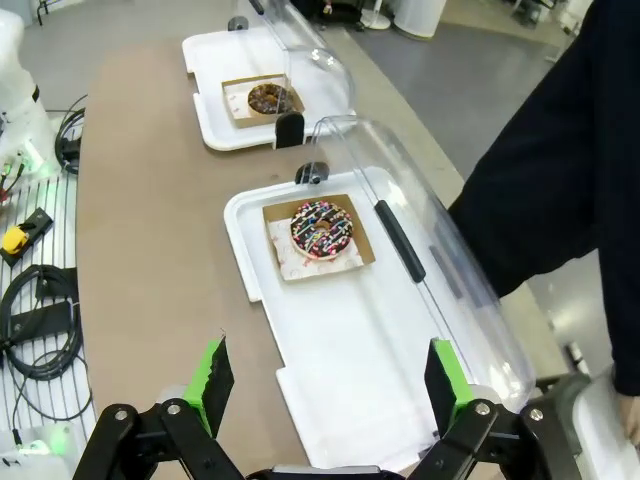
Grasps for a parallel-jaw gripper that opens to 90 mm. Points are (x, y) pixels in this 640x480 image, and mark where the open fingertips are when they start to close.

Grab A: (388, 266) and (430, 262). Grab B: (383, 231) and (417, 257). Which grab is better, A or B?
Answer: A

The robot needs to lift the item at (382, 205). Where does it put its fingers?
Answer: [[383, 249], [416, 240]]

